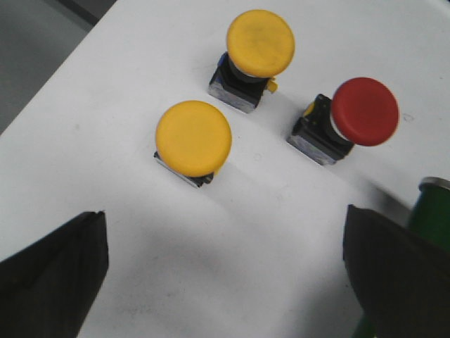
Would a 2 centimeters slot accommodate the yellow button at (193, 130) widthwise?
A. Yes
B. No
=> B
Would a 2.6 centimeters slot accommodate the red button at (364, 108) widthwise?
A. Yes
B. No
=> B
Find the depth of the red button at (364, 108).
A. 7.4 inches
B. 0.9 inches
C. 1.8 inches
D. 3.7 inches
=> A
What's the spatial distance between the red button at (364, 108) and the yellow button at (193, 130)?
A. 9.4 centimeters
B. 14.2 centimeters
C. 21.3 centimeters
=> A
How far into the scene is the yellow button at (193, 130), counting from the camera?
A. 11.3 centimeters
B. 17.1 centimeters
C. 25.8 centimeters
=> B
